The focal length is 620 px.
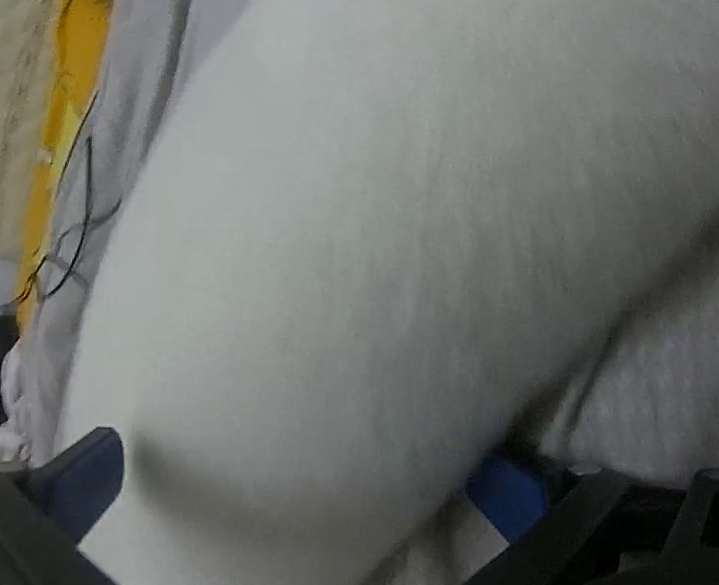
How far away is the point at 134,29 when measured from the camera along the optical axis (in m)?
0.568

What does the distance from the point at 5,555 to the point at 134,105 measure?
1.991 ft

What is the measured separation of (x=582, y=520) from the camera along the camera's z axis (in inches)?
3.06

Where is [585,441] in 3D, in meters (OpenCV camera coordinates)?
(0.044, 0.028, 0.109)

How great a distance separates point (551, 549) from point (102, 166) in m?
0.647

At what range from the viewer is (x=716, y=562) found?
2.39 inches

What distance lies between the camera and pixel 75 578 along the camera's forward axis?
2.35 inches

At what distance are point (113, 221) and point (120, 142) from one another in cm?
8.9

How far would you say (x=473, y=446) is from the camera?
11.7cm

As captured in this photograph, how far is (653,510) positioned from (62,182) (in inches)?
30.36

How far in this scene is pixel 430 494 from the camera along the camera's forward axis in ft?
0.377

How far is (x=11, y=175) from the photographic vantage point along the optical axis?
99.2cm

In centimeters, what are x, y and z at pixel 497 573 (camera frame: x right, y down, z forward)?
(1.7, 3.3, 6.6)

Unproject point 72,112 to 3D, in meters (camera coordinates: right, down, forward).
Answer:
(-0.373, -0.239, 0.716)

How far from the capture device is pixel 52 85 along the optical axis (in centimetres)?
88.4

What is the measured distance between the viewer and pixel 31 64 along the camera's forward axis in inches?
35.31
